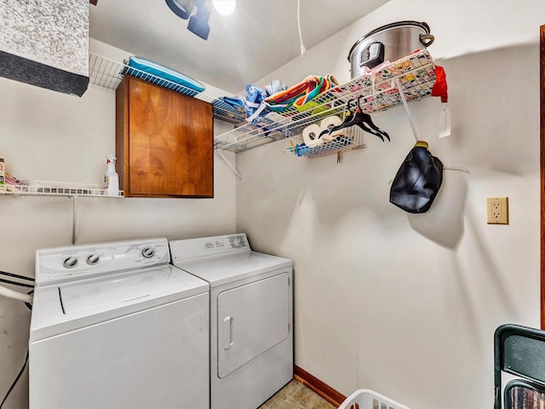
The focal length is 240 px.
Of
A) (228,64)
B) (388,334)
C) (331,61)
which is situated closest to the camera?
(388,334)

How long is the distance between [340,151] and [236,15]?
3.62 ft

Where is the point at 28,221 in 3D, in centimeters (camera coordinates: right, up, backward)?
(-150, -11, -157)

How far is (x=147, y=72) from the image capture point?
156 cm

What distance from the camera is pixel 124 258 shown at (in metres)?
1.64

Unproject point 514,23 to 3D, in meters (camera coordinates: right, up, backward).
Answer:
(1.07, 0.79, -0.99)

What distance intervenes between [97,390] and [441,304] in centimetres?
166

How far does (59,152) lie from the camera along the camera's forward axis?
1661 millimetres

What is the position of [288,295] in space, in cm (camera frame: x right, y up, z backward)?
(14, -72, -189)

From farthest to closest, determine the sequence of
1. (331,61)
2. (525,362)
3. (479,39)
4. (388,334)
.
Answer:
1. (331,61)
2. (388,334)
3. (479,39)
4. (525,362)

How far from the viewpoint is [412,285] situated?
1316 mm

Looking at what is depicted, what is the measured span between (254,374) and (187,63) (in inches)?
96.5

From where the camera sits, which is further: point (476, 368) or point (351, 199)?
point (351, 199)

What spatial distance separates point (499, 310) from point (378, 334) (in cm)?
66

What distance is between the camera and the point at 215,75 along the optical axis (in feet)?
7.27

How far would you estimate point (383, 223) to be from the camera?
4.70 feet

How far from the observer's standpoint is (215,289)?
144 cm

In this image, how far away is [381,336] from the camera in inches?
57.0

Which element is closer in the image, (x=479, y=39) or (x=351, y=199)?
(x=479, y=39)

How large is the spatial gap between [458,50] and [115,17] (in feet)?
6.63

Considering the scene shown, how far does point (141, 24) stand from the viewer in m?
1.63

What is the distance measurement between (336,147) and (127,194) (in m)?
1.40

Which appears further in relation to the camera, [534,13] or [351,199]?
[351,199]
